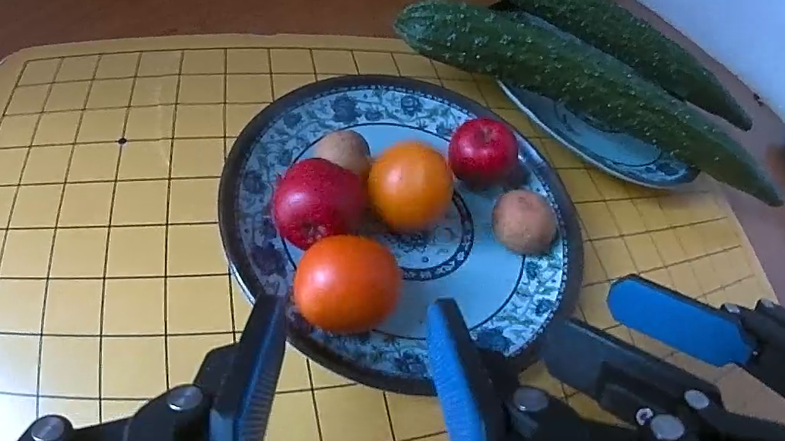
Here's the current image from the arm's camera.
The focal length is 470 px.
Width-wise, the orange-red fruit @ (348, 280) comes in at 32 mm.
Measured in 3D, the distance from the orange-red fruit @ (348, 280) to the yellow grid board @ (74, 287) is 101 mm.
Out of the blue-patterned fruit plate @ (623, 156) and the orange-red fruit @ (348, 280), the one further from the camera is the blue-patterned fruit plate.
